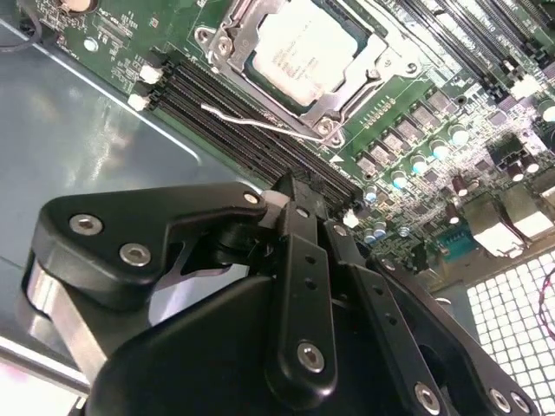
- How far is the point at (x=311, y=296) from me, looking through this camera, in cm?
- Around 7.8 cm.
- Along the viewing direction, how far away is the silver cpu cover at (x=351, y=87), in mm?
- Around 178 mm.
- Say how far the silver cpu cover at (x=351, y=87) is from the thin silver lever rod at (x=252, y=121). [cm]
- Around 6.1 cm.
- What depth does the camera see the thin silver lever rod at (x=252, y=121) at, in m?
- Around 0.206 m.
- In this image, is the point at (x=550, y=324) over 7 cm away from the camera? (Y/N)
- Y.
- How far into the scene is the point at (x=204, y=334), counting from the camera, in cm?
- Around 6.5 cm.
